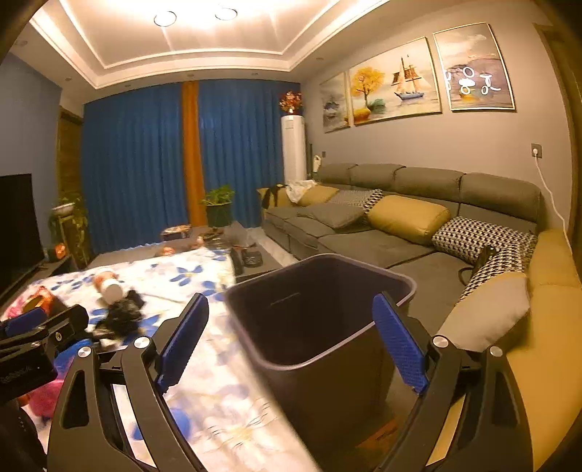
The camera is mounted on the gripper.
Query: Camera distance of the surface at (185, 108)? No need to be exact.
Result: ~9 feet
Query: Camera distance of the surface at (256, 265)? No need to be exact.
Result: ~4 feet
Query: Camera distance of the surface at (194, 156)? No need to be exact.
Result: ~10 feet
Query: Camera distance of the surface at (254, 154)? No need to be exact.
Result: ~11 feet
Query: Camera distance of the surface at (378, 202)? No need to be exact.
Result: ~6 feet
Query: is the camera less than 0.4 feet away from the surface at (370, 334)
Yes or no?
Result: no
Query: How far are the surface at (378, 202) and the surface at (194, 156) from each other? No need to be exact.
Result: ~9 feet
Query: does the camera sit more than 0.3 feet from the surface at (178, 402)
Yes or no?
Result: yes
